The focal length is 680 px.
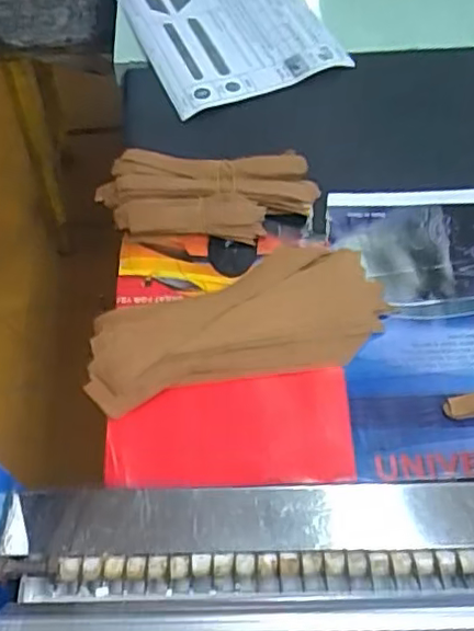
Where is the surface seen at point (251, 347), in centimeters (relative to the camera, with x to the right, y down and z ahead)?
(1.3, 2.8, 57.4)

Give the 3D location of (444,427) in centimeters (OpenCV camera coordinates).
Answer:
(17.1, 9.3, 55.4)

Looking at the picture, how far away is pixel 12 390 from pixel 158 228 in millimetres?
972

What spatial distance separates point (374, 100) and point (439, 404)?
38.6cm

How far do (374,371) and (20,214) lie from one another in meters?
1.272

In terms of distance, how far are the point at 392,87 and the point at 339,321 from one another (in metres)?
0.331

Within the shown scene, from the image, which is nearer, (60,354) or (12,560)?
(12,560)

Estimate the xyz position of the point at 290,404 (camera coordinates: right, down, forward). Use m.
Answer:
(0.046, 0.078, 0.585)

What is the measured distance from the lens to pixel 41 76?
147.5 centimetres

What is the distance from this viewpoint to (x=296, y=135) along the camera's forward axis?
85.1cm

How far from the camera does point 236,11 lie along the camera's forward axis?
84.1cm

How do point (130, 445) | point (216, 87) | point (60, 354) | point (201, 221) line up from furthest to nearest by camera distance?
point (60, 354) > point (216, 87) > point (201, 221) > point (130, 445)

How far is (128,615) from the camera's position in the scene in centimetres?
33.0

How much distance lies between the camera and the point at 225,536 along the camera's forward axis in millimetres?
420

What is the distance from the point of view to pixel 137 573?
1.339 ft

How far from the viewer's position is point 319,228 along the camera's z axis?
0.654 meters

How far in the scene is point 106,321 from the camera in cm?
60.0

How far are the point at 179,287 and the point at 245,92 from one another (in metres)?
0.265

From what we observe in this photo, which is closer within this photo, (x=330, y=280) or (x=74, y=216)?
(x=330, y=280)

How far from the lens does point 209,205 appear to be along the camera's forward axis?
25.46 inches

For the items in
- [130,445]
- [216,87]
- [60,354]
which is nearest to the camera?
[130,445]

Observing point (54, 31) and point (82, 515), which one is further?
point (54, 31)

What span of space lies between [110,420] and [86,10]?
0.869 meters
